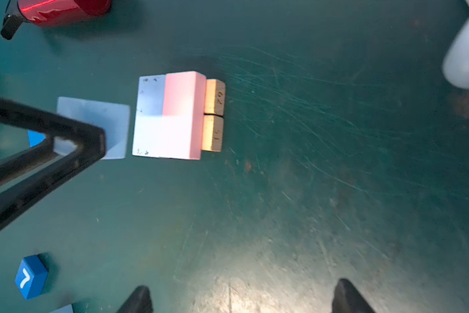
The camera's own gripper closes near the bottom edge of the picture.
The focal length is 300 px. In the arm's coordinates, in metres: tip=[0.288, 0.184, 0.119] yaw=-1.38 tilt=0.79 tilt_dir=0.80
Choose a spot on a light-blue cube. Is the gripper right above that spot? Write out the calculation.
Light-blue cube: at (116, 125)
Going straight down, the gripper lands at: (230, 300)
Error right in the picture ≈ -0.092 m
Error up in the picture ≈ 0.067 m
Picture right, in the arm's axes = (cos(yaw), sin(yaw)) = (cos(-1.38), sin(-1.38)) = (0.190, -0.982)
Picture up, in the arm's axes = (-sin(yaw), cos(yaw)) = (0.982, 0.190)
Move = error right · picture right + error up · picture up = -0.092 · (0.190, -0.982) + 0.067 · (0.982, 0.190) = (0.048, 0.103) m
Goal = tip + move = (0.288, 0.184) + (0.048, 0.103) = (0.336, 0.287) m
Length of the move = √(0.048² + 0.103²) = 0.114 m
Lined up (within 0.02 m)? 0.114 ≥ 0.02, so no
